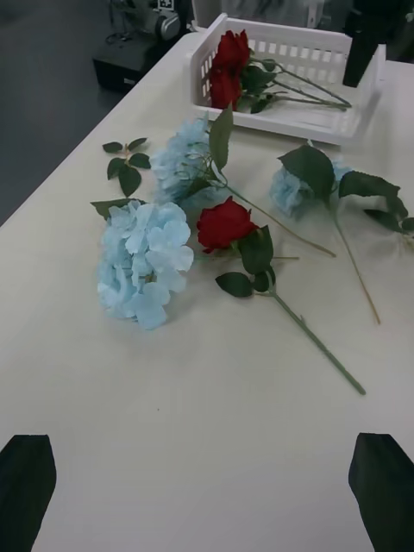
The depth at the surface at (352, 309) is 45.9 cm.
Between the surface at (193, 209) and the surface at (397, 397), the nearer to the camera turns out to be the surface at (397, 397).
The camera's distance to the surface at (264, 280) is greater than its distance to the surface at (305, 440) by 10.6 cm.
